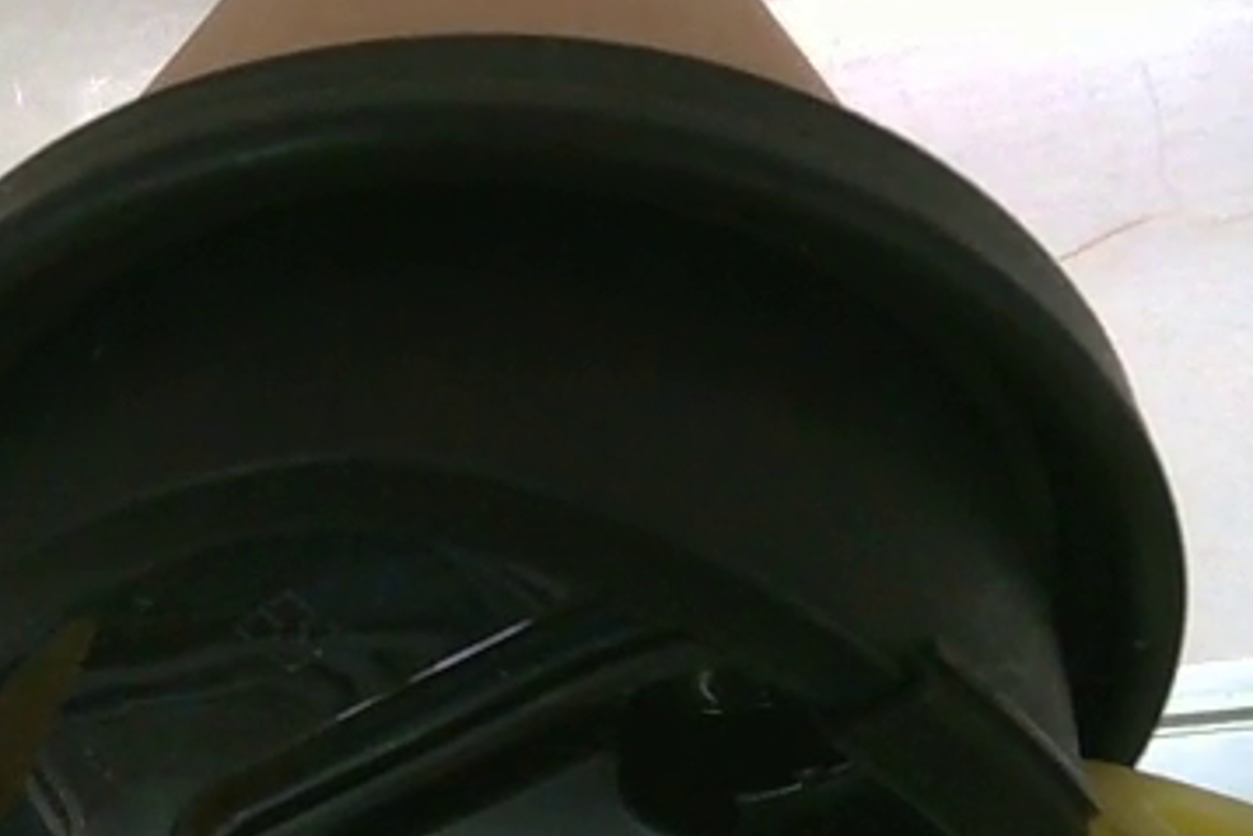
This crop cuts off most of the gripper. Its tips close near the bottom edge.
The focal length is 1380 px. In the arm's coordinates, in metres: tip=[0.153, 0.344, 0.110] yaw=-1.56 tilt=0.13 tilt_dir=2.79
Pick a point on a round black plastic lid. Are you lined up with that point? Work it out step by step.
Round black plastic lid: pixel (481, 722)
Spot straight below the gripper: (475, 827)
Offset right in the picture ≈ 0.000 m
Offset up in the picture ≈ 0.019 m
Picture right, in the arm's axes = (cos(yaw), sin(yaw)) = (cos(-1.56), sin(-1.56)) = (0.011, -1.000)
Picture up, in the arm's axes = (-sin(yaw), cos(yaw)) = (1.000, 0.011)
Move = offset right * picture right + offset up * picture up = 0.000 * (0.011, -1.000) + 0.019 * (1.000, 0.011) = (0.019, 0.000) m
Target = tip + move = (0.153, 0.344) + (0.019, 0.000) = (0.172, 0.344) m
Length of the move = sqrt(0.019^2 + 0.000^2) = 0.019 m
Lined up (within 0.02 m)? 0.019 < 0.02, so yes
